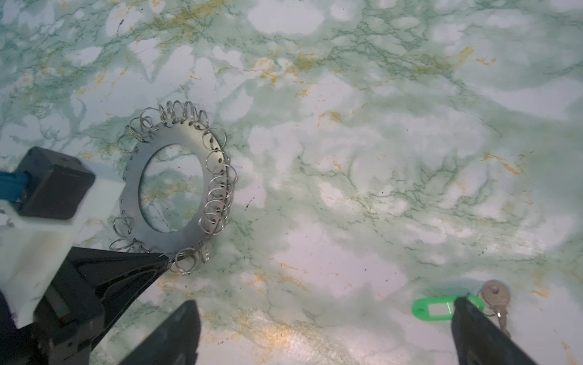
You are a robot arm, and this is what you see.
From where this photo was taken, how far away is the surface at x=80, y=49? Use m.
Its depth is about 0.375 meters.
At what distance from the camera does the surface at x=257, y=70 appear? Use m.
Looks like 0.277 meters.
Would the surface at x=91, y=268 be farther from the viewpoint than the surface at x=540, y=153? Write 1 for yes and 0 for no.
1
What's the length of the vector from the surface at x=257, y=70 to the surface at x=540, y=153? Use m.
Roughly 0.245 meters.
